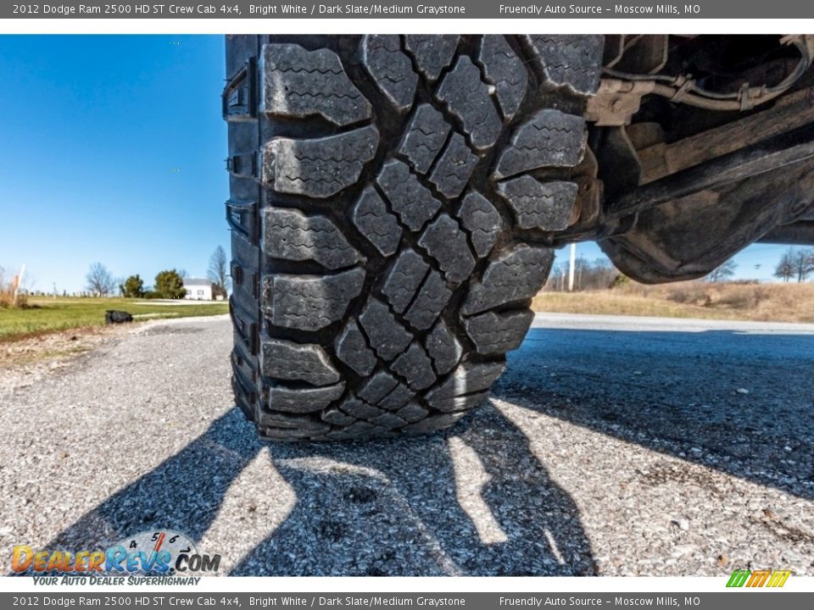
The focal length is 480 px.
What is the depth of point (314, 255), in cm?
37.2
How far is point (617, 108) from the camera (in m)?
0.47
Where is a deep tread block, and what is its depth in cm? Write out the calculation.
Location: (318, 162)
Endpoints: (262, 174), (375, 149)
Apparent size = sqrt((375 - 262)^2 + (174 - 149)^2) = 116 px
True size ≈ 8.5 cm
Distance = focal length * true size / apparent size = 480 * 8.5 / 116 = 35.2 cm
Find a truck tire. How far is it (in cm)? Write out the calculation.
Location: (393, 219)
Endpoints: (291, 439), (477, 36)
Apparent size = sqrt((477 - 291)^2 + (439 - 36)^2) = 444 px
True size ≈ 35.3 cm
Distance = focal length * true size / apparent size = 480 * 35.3 / 444 = 38.2 cm
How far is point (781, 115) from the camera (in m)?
0.50
